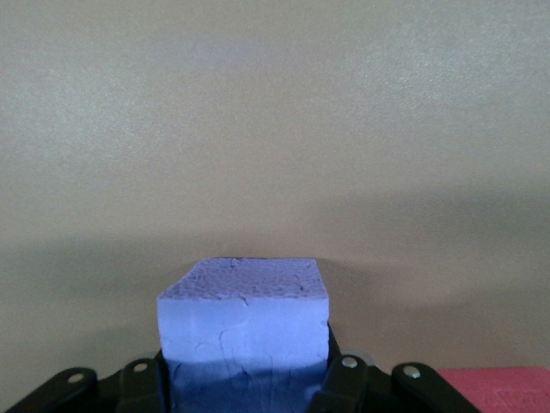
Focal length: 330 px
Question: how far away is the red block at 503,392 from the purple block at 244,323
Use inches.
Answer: 5.4in

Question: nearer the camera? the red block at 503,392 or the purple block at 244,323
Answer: the purple block

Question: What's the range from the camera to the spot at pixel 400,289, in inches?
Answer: 6.9in

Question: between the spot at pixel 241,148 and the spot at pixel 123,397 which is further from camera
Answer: the spot at pixel 241,148

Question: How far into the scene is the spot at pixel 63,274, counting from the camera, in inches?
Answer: 7.2in

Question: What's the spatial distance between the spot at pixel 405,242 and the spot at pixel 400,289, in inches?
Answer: 1.0in

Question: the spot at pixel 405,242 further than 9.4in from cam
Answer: nope

